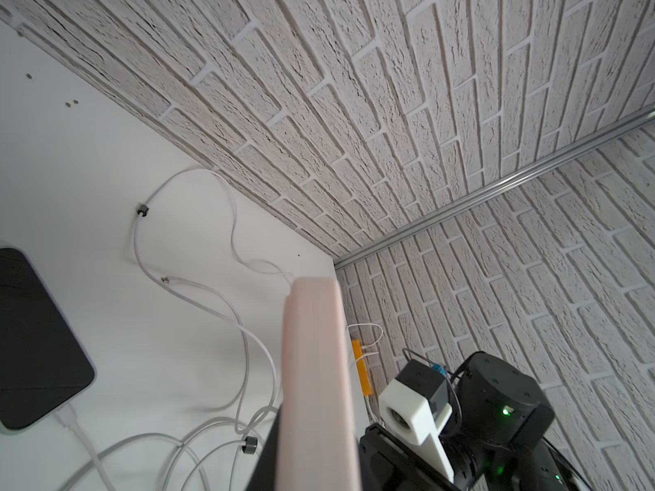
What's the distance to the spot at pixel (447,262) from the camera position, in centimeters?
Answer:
85.6cm
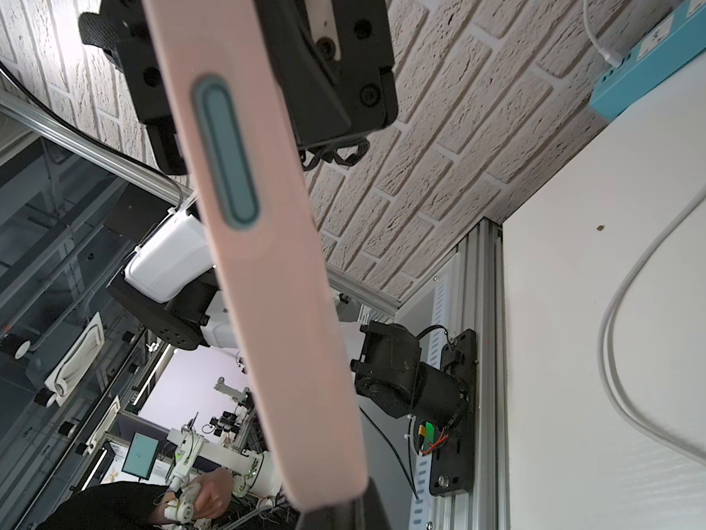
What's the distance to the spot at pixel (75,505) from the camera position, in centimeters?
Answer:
76.3cm
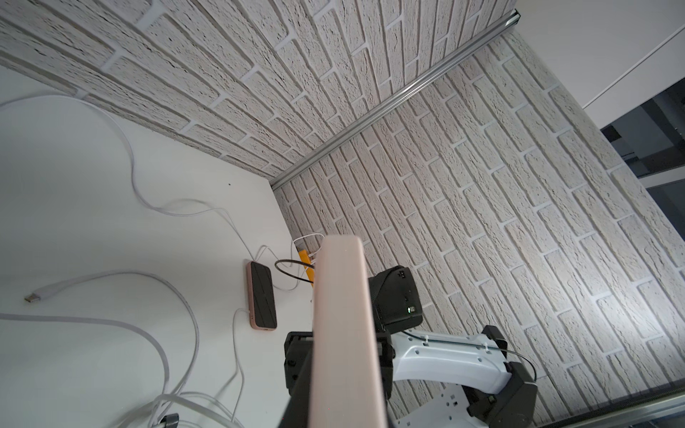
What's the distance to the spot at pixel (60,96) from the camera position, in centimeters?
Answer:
37.1cm
